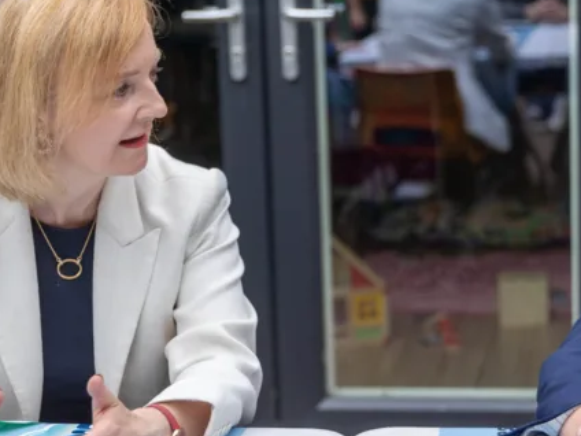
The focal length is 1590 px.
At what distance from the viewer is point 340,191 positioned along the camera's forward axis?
4237 millimetres

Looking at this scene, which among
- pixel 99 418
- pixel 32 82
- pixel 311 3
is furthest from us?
pixel 311 3

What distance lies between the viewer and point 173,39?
4316 mm

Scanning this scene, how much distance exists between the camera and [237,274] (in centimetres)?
233

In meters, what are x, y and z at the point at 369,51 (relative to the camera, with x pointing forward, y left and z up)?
(4.15, -0.21, 0.43)

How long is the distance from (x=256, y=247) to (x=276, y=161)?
0.23 m

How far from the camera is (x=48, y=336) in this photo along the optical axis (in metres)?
2.29

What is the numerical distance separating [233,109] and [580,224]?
940mm

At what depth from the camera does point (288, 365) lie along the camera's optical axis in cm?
424

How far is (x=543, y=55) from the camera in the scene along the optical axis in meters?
4.05

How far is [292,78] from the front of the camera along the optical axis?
409 cm

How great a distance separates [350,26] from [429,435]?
2.32 metres

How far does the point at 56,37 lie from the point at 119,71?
98 mm

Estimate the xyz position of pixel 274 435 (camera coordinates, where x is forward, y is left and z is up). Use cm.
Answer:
(202, 2, -28)

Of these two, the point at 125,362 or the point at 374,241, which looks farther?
the point at 374,241

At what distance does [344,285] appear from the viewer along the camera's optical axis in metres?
4.29

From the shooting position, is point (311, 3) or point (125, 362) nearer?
point (125, 362)

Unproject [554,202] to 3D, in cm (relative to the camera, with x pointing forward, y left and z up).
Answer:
(415, -69, 4)

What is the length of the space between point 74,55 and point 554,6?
2.07 m

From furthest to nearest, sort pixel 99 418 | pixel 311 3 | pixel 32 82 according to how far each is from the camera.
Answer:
pixel 311 3 → pixel 32 82 → pixel 99 418

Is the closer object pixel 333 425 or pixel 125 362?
pixel 125 362

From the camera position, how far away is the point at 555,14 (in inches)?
158

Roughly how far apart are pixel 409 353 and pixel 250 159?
0.72 metres
